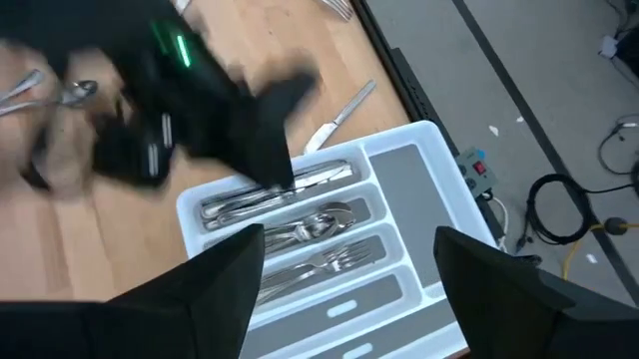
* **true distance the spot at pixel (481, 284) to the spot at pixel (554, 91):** 86 inches
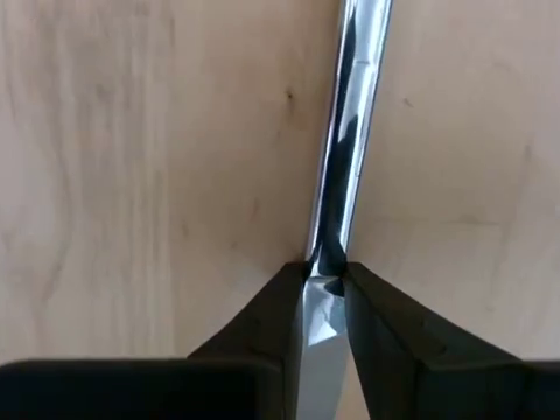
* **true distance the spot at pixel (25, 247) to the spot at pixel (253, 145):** 3 inches
